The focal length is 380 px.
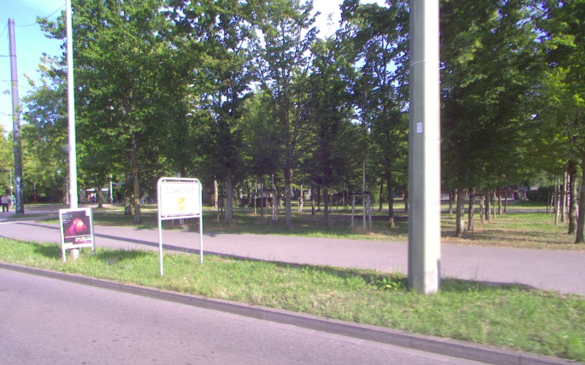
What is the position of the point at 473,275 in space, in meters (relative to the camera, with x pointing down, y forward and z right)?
(1.48, 6.17, 3.01)

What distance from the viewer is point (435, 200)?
5261 millimetres

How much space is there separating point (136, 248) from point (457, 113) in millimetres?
9152

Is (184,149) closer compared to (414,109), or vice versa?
(414,109)

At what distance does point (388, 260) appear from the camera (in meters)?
7.66

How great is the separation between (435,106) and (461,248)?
466 centimetres

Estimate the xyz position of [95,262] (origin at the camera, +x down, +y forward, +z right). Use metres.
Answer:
(1.67, 8.26, -4.26)

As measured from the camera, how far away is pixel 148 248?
10.2 m

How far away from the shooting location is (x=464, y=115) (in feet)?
34.9

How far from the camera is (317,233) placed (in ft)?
39.3

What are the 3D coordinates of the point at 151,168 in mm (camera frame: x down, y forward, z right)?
(-720, 21403, -7807)

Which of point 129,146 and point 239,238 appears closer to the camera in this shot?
point 239,238

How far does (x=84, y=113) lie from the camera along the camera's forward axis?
16.8 metres

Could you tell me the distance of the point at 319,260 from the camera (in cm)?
781

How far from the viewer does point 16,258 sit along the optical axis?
9350 mm

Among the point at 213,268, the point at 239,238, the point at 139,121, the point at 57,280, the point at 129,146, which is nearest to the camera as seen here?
the point at 213,268

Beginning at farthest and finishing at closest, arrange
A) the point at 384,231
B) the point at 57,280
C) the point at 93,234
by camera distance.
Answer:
the point at 384,231
the point at 93,234
the point at 57,280

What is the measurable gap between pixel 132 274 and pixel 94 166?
14.4 metres

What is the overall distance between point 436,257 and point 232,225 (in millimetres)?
11294

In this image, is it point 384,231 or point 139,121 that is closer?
point 384,231

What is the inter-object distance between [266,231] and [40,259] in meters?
6.68

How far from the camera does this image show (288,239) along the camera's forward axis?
11154 mm

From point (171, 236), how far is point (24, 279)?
195 inches
